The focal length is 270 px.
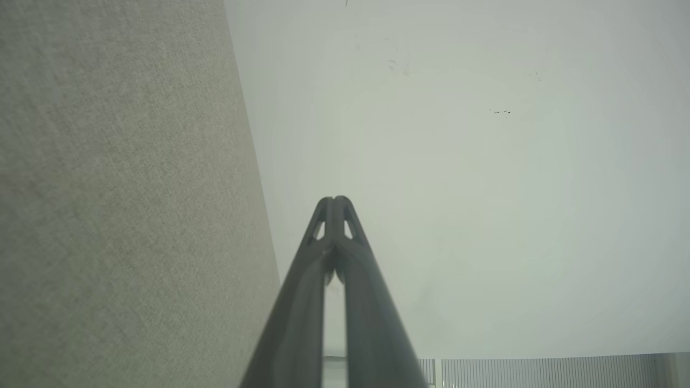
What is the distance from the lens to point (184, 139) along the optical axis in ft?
0.748

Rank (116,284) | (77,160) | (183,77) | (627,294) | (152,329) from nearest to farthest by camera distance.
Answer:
(77,160), (116,284), (152,329), (183,77), (627,294)

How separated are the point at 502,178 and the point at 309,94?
52.3 cm

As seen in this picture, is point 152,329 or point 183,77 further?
point 183,77

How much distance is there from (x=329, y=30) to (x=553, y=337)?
125.8cm

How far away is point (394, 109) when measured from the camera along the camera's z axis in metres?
0.584

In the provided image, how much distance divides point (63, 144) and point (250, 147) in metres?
0.283

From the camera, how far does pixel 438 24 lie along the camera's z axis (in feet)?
1.624

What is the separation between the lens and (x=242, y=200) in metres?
0.364

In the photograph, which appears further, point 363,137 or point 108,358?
point 363,137

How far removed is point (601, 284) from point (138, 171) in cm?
126.3

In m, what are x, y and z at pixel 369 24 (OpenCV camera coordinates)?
(0.054, -0.303, 0.497)

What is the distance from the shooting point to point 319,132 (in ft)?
2.014

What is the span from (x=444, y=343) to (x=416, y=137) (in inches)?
33.44

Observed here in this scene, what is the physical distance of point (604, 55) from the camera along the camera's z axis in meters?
0.503

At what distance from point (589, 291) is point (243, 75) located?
1.242m

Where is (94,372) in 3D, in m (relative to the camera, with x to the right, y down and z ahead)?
(-0.142, 0.109, 0.144)

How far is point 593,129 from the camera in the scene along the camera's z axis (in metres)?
0.587

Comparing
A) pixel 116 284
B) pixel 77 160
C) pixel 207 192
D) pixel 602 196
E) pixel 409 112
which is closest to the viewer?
pixel 77 160

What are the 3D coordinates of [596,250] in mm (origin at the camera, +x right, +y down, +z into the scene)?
(777, 199, 769)

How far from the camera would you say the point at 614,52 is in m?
0.497

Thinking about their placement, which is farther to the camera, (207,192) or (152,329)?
(207,192)

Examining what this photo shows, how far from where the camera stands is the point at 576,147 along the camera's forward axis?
0.614 metres
